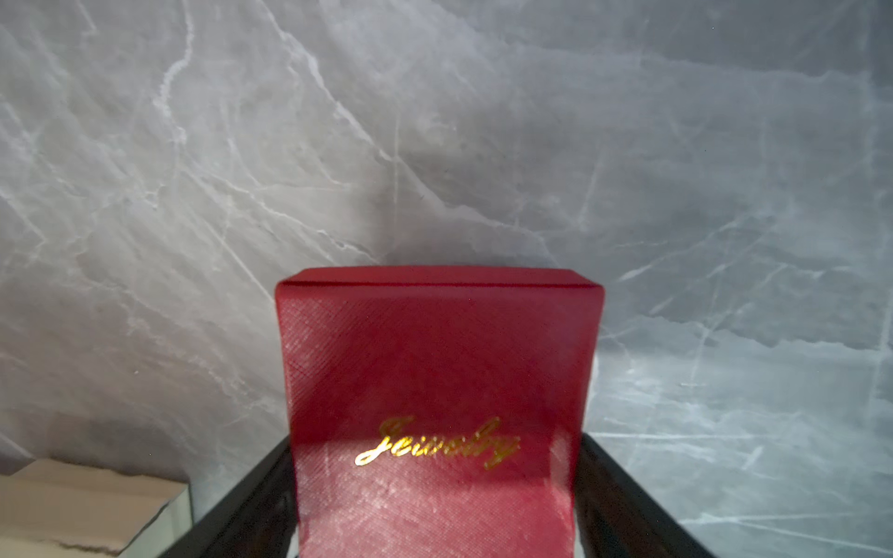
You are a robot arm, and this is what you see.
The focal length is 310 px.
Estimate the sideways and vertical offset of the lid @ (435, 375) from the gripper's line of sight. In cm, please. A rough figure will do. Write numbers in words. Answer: Zero centimetres left, three centimetres up
